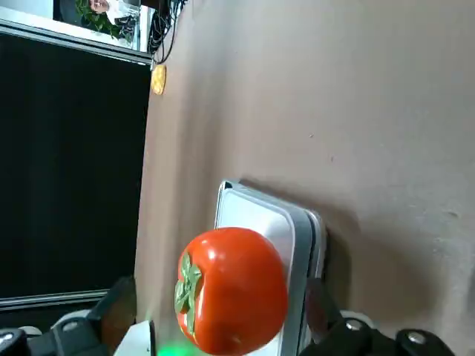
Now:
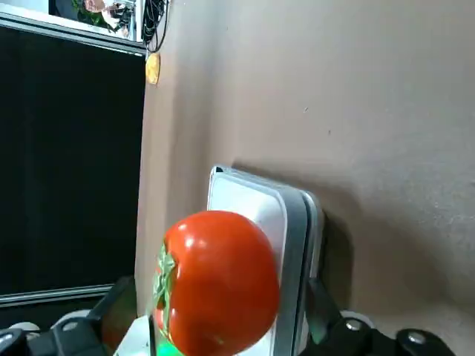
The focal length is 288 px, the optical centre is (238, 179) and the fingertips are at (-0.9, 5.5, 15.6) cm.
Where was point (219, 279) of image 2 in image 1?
[237, 287]
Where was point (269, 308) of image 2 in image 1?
[278, 312]
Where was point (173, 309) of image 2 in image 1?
[197, 313]
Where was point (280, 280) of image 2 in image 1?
[288, 289]
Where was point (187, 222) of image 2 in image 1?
[208, 238]
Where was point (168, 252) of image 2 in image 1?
[192, 263]
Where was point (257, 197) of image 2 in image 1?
[267, 215]
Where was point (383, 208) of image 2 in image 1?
[378, 228]
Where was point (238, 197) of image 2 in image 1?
[249, 213]
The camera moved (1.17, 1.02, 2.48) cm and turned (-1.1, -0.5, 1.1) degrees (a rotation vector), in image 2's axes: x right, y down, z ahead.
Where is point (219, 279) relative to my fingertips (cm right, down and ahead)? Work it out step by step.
Same point in image 1: (237, 287)
Lens distortion: small
Without the rotation = (237, 287) rotated by (1.1, 0.5, -1.1) degrees = (242, 281)
Shift in x = 242 − 219 = 23 px
Pixels from centre = 242 − 238 = 4 px
Depth = (focal length × move right − pixels from centre × move ahead) / shift = (288 × 1.17 − 4 × 2.48) / 23 = (336.96 − 9.92) / 23 = 327.04 / 23 = 14.2 cm
Right of the camera = (x − centre x) × depth / focal length = (219 − 238) × 14.2 / 288 = -0.9 cm
Down from the camera = (y − centre y) × depth / focal length = (279 − 179) × 14.2 / 288 = 4.9 cm
Offset = (right, down, depth) − fingertips = (-0.9, 4.9, 14.2) − (-0.9, 5.5, 15.6) = (0.0, -0.6, -1.4) cm
Between the fingers? yes
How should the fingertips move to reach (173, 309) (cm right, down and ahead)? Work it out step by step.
Same point in image 1: (197, 313)
Lens distortion: small
Without the rotation = (197, 313) rotated by (1.1, 0.5, -1.1) degrees = (202, 307)
Shift in x = 202 − 173 = 29 px
Pixels from centre = 202 − 238 = -36 px
Depth = (focal length × move right − pixels from centre × move ahead) / shift = (288 × 1.17 − (-36) × 2.48) / 29 = (336.96 − (-89.28)) / 29 = 426.24 / 29 = 14.7 cm
Right of the camera = (x − centre x) × depth / focal length = (173 − 238) × 14.7 / 288 = -3.3 cm
Down from the camera = (y − centre y) × depth / focal length = (309 − 179) × 14.7 / 288 = 6.6 cm
Offset = (right, down, depth) − fingertips = (-3.3, 6.6, 14.7) − (-0.9, 5.5, 15.6) = (-2.4, 1.1, -0.9) cm
Between the fingers? maybe
